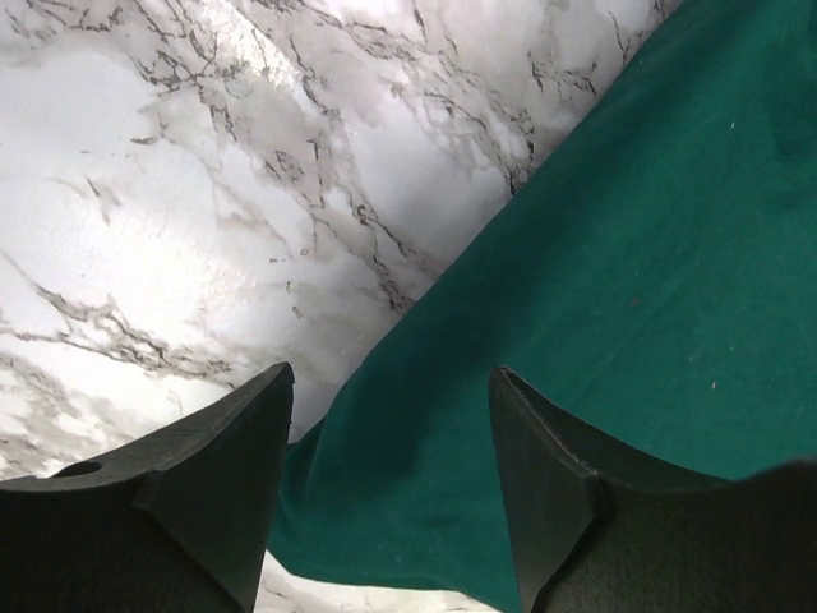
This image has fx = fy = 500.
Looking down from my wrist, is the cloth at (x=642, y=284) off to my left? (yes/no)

no

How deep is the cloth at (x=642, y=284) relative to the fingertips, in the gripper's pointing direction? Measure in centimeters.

4.6 centimeters

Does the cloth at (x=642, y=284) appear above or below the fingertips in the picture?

above

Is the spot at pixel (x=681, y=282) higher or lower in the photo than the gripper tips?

higher

